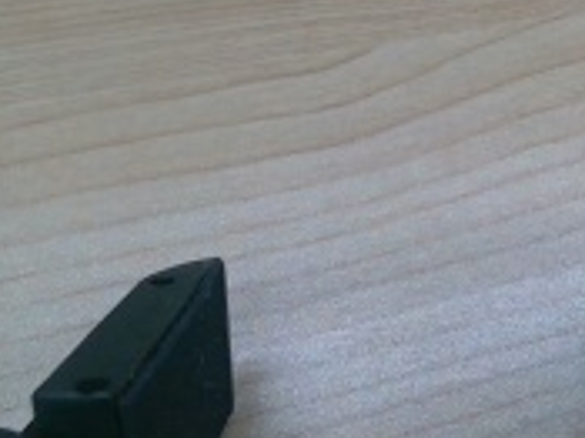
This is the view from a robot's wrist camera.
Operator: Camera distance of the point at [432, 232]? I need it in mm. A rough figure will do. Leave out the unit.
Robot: 123
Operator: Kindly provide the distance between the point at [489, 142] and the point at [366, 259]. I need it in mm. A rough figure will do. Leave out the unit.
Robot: 34
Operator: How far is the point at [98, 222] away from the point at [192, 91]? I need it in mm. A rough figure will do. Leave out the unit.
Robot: 32
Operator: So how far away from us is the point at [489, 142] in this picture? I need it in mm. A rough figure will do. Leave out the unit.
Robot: 132
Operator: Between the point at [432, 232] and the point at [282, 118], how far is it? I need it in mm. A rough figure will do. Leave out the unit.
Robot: 37
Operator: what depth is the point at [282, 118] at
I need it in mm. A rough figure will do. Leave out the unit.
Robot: 139
